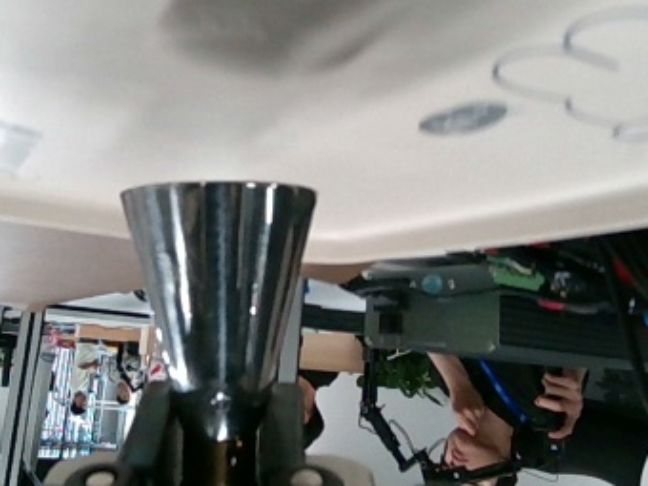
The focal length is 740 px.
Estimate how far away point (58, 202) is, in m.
0.34
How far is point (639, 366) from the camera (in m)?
0.32
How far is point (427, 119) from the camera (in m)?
0.19
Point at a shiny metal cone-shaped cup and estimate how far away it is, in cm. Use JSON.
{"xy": [220, 243], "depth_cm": 13.2}
